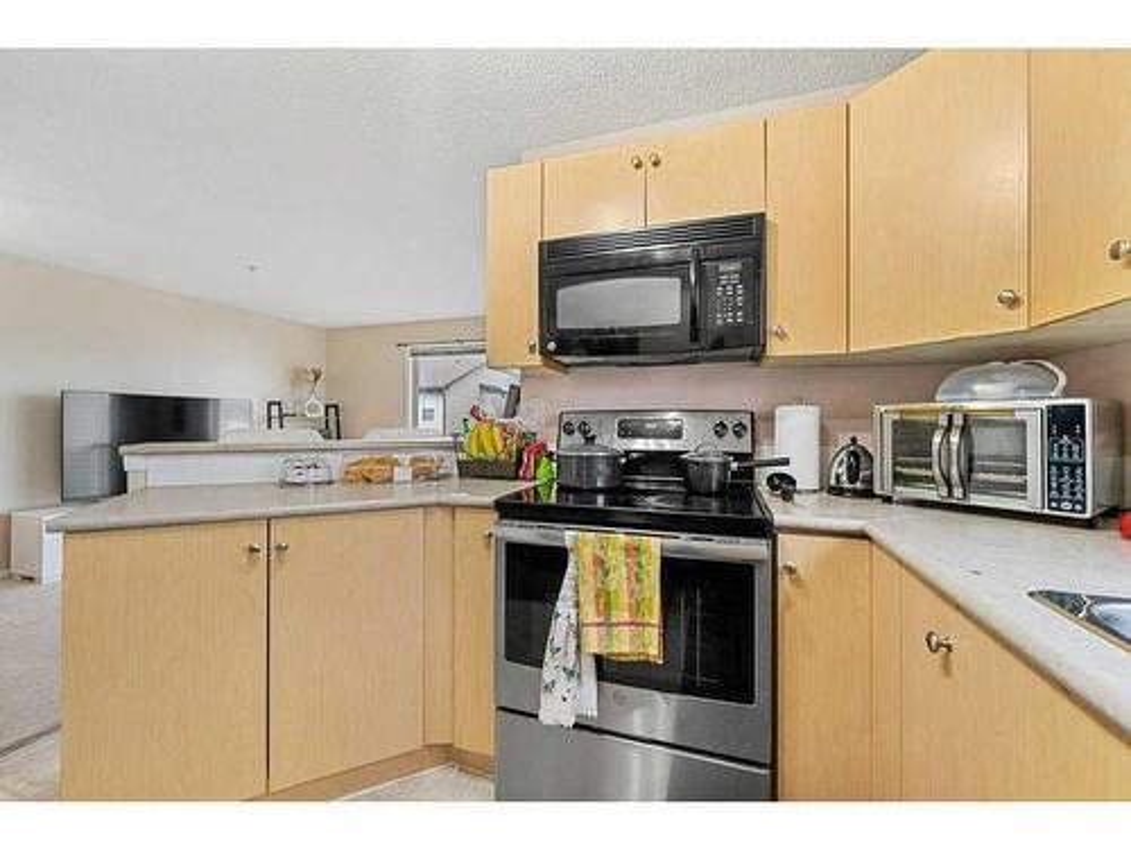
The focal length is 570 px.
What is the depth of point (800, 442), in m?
1.811
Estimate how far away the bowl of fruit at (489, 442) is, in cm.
222.7
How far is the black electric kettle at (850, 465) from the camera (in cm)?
176.0
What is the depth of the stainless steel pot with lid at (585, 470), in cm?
187.6
